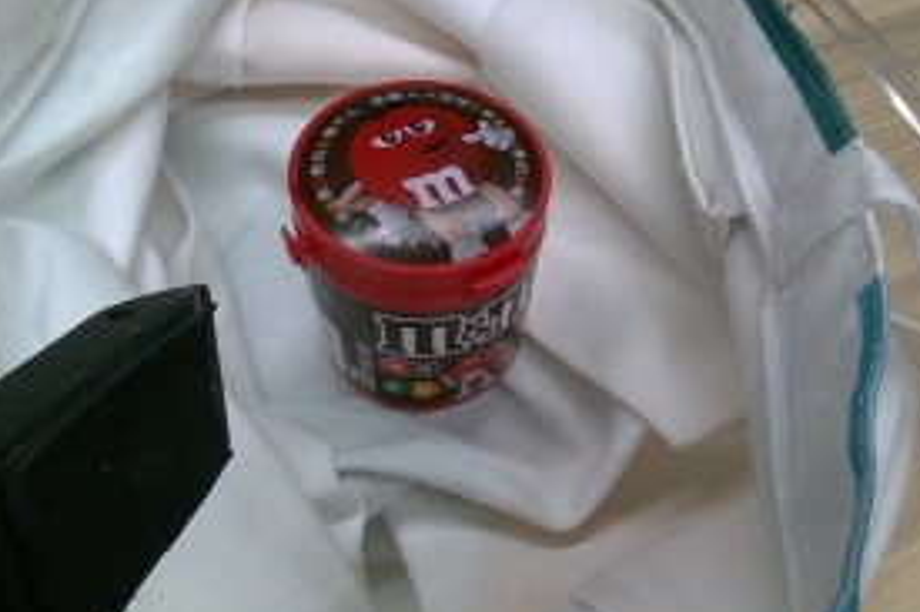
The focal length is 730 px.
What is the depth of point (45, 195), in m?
0.204
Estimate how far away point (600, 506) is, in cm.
21.9
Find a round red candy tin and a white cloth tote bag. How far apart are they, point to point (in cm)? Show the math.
Round red candy tin: pixel (416, 168), depth ≈ 17.5 cm
White cloth tote bag: pixel (593, 540), depth ≈ 21.1 cm
Difference in the image plane ≈ 11.1 cm
Depth difference = 21.1 - 17.5 = 3.6 cm
Distance = √(difference in the image plane² + depth difference²) = √(11.1² + 3.6²) = 11.7 cm
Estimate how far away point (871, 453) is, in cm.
12.3
